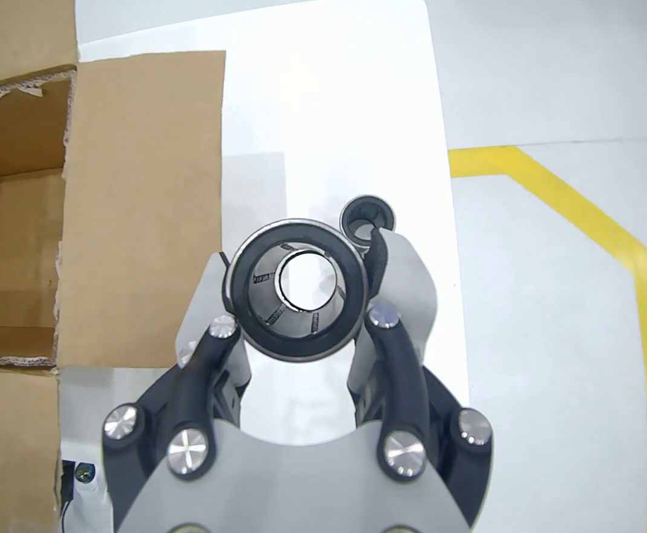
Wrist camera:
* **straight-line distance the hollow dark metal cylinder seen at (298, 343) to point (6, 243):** 20.0 inches.
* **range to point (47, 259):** 13.8 inches.
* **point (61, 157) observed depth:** 13.0 inches.
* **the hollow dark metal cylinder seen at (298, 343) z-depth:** 4.0 inches.
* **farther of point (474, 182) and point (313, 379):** Point (474, 182).
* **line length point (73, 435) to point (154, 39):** 22.2 inches.
